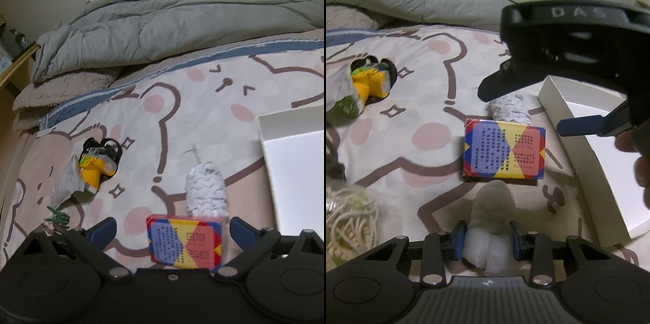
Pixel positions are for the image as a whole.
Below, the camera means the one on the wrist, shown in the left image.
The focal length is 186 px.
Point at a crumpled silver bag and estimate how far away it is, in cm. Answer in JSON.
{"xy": [67, 181], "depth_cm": 29.9}
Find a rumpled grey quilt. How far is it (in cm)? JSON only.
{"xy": [170, 30], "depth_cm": 42.2}
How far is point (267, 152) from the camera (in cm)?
22.8
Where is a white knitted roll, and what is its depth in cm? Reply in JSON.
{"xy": [207, 191], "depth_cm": 20.1}
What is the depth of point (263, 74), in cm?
28.4
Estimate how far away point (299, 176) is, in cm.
19.4
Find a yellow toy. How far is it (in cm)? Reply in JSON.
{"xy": [96, 171], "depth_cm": 32.1}
